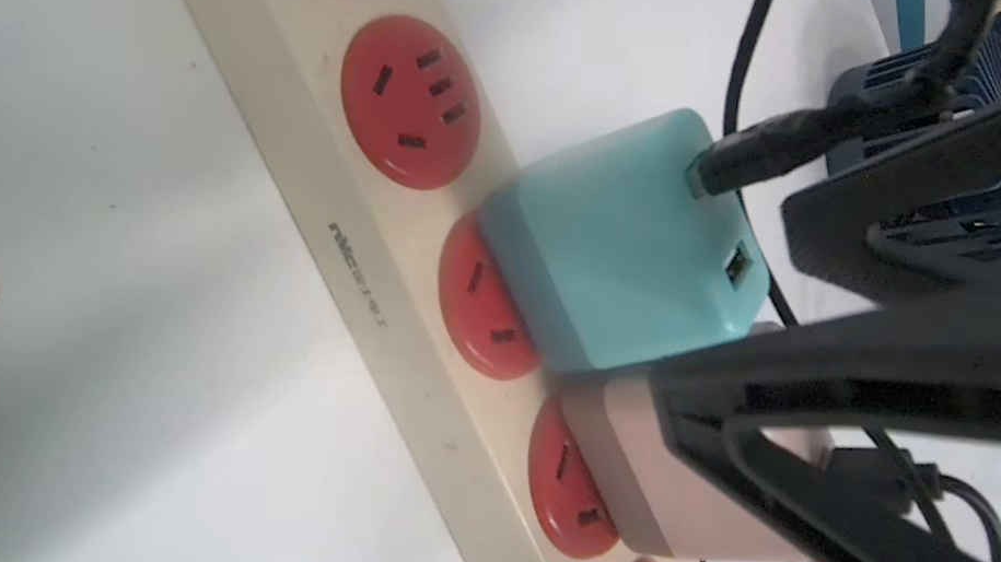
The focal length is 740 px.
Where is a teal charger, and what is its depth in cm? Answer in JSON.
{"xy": [633, 270], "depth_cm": 14.1}
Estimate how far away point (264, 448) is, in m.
0.155
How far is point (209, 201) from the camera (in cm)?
15.9
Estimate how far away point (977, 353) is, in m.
0.070
